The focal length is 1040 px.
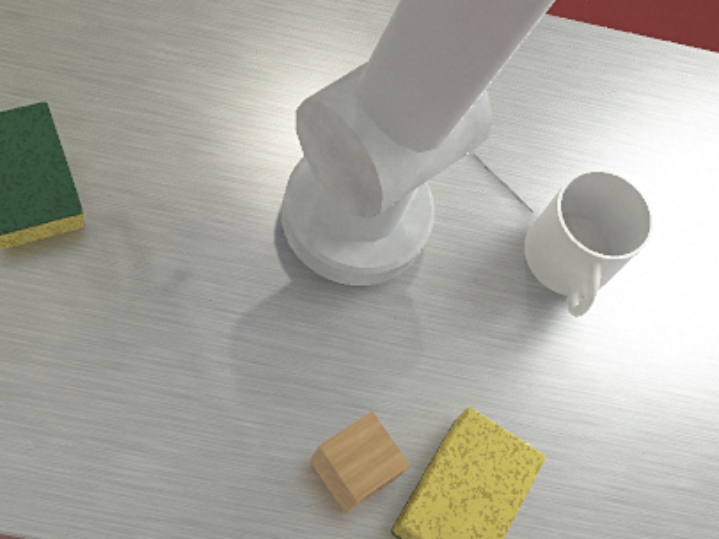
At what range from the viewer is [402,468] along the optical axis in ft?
2.629

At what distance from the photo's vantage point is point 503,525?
812mm

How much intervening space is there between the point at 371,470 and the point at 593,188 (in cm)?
32.9

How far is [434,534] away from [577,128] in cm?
43.6

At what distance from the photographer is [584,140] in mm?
1016

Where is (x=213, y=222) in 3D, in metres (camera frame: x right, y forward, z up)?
(-0.129, 0.909, 0.042)

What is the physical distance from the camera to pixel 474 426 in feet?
2.754

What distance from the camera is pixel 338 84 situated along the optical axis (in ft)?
2.477

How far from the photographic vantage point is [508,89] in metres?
1.024

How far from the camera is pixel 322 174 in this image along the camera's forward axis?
2.628ft

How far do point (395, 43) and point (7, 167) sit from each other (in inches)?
15.02

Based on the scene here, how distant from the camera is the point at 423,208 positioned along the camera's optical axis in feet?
2.998

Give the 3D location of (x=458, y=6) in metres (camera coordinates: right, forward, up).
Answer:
(0.055, 0.578, 0.147)

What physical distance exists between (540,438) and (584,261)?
15.5 cm
